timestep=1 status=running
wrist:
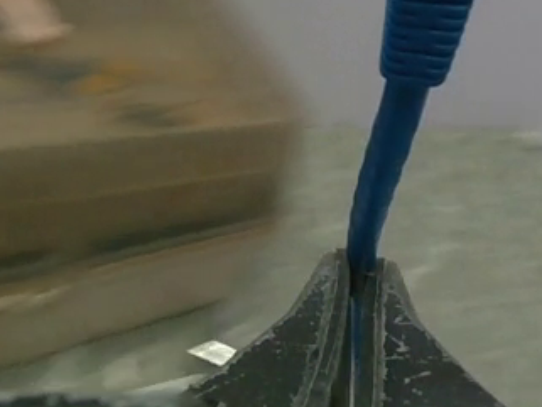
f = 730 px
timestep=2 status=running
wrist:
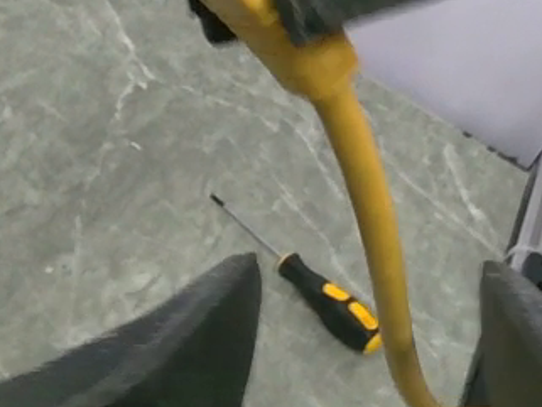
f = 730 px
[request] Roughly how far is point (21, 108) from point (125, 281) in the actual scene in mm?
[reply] Close to 158 mm.
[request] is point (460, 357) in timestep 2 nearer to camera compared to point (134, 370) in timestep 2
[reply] no
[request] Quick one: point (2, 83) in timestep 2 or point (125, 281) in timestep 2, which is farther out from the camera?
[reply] That's point (2, 83) in timestep 2.
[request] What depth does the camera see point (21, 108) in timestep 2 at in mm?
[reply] Somewhere near 527 mm.
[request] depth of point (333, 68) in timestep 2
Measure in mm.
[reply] Approximately 86 mm.
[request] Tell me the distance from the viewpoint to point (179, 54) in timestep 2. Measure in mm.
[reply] Estimated at 639 mm.
